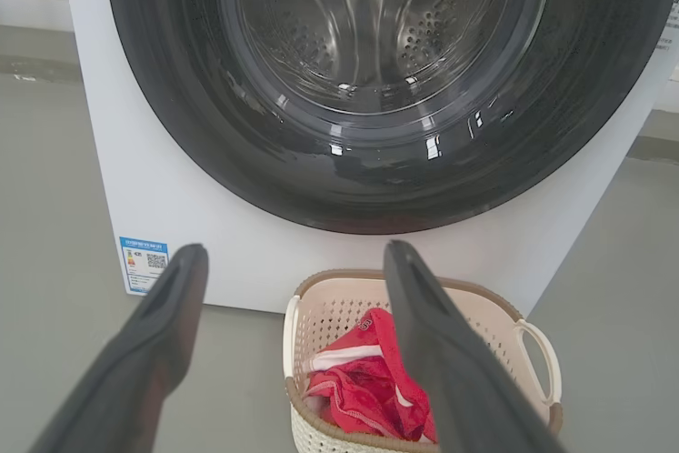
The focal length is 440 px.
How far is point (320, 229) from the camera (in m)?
0.572
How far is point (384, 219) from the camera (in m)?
0.502
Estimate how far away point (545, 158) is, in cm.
43.7
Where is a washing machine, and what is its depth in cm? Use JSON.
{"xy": [381, 50], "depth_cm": 47.3}
